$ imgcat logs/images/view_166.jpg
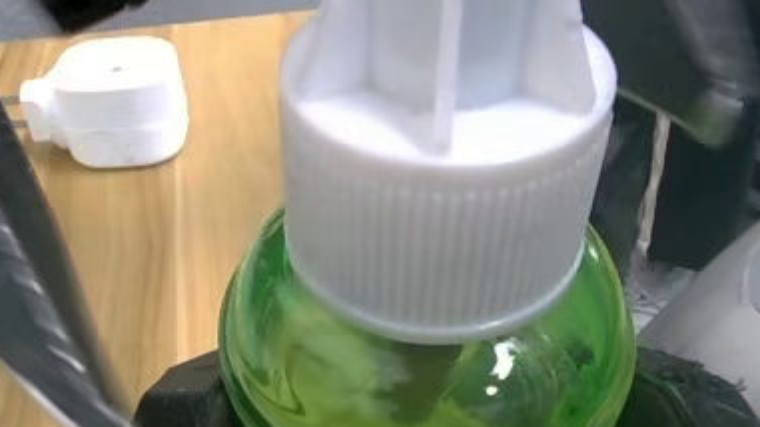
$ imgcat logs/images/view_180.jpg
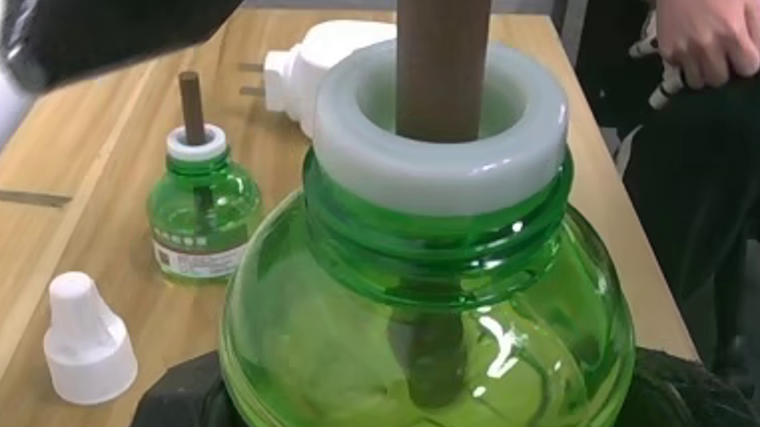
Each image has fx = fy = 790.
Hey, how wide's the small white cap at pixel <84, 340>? approx. 26 mm
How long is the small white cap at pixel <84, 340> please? approx. 44 mm
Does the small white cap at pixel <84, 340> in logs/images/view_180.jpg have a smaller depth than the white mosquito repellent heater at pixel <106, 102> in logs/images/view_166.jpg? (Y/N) Y
